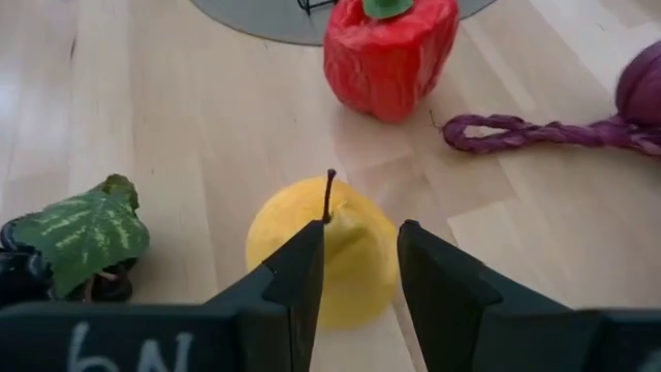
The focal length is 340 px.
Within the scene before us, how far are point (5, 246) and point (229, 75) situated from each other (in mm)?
179

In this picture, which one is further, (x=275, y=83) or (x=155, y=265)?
(x=275, y=83)

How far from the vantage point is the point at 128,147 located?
0.803ft

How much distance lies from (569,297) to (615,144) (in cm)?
9.5

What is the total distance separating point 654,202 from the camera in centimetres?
19.4

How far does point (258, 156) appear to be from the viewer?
23.2 centimetres

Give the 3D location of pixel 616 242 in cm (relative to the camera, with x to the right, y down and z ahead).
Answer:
(16.2, 3.2, 18.6)

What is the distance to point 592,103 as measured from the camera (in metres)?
0.224

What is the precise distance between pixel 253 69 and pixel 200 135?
0.070 metres

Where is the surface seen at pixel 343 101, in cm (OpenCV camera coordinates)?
(0.9, -5.6, 22.1)

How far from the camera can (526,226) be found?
7.68 inches

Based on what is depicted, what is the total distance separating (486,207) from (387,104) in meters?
0.087

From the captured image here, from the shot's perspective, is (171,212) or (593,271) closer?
(593,271)

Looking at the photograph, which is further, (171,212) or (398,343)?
(171,212)

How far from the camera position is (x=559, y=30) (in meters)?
0.257

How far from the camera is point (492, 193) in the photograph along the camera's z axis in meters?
0.206

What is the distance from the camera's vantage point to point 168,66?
278 millimetres

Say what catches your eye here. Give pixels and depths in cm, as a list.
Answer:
- yellow stemmed fruit (356,271): 12.6 cm
